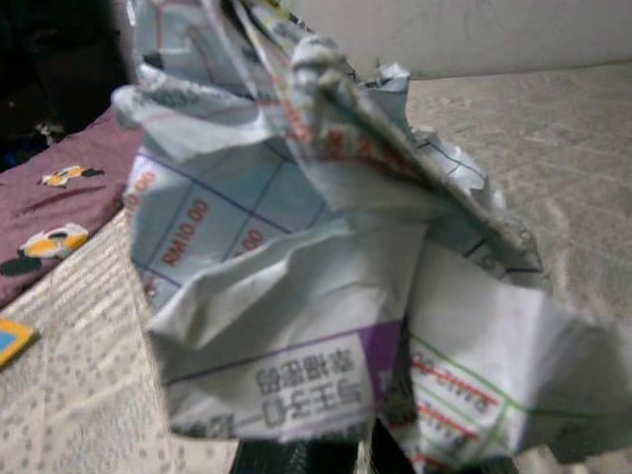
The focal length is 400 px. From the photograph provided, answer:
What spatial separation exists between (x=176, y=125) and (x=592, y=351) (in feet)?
0.252

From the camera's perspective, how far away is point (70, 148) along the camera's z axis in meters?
1.040

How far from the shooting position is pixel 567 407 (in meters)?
0.060

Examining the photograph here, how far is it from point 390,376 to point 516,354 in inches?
0.77

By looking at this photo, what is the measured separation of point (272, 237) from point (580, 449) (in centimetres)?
6.2

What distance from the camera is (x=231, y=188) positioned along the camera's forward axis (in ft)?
0.229

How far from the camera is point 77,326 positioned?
47.2 centimetres

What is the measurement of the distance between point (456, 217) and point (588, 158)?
73.3 cm

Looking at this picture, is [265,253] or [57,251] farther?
[57,251]

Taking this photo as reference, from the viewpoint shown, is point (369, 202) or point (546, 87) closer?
point (369, 202)

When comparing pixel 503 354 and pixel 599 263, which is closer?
pixel 503 354

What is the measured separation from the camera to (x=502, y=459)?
60 millimetres

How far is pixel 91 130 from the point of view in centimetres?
113.7

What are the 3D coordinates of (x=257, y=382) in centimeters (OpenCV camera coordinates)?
(-1.0, 2.4, 6.5)

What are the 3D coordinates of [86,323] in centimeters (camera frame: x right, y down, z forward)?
(-27.3, 10.3, 47.3)

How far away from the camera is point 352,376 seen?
2.45 inches

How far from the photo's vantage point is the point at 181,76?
74mm

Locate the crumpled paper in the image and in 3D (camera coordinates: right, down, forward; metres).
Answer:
(316, 267), at (0.000, 0.005, 0.067)
